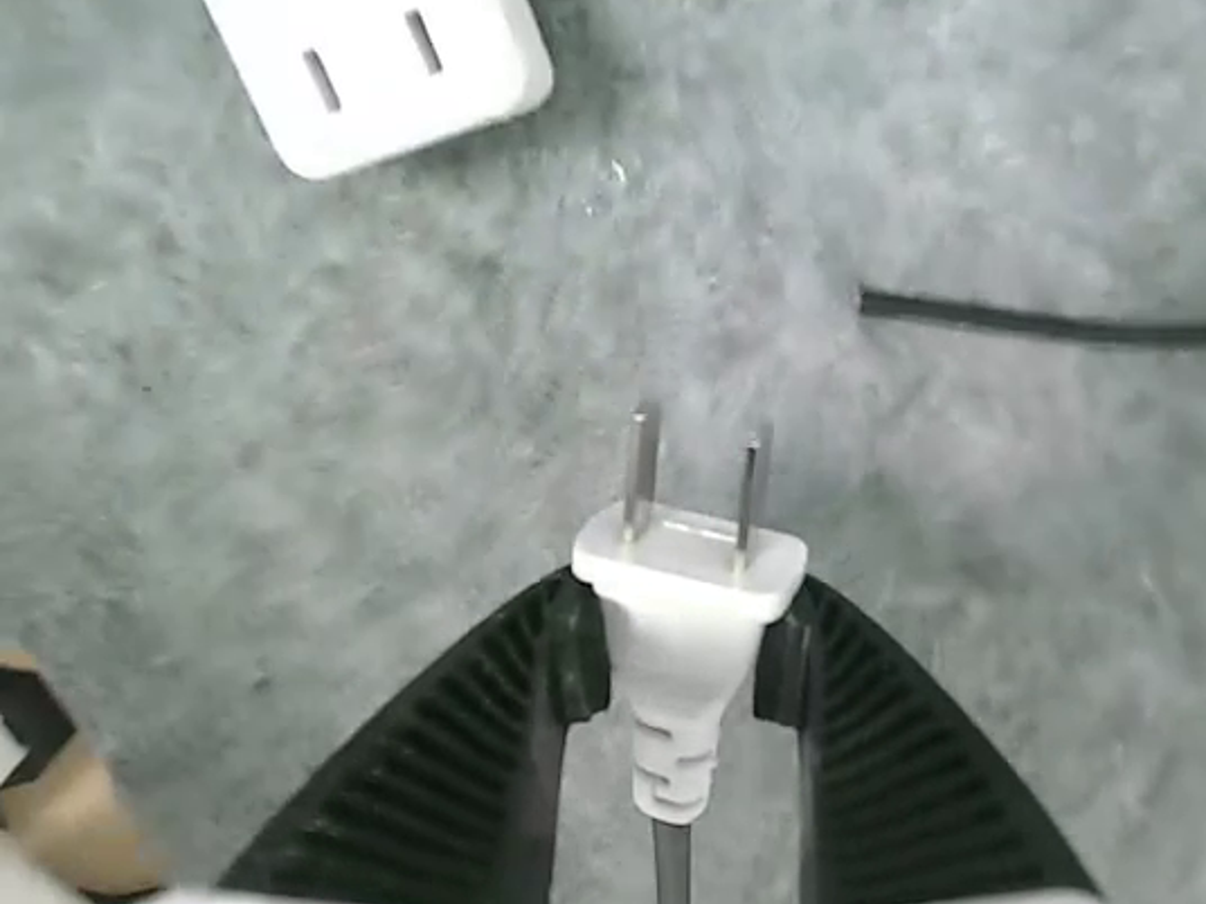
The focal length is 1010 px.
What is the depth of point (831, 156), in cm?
13.5
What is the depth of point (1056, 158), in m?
0.14
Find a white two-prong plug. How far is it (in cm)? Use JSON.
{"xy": [691, 585], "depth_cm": 12.0}
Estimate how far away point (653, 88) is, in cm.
13.1
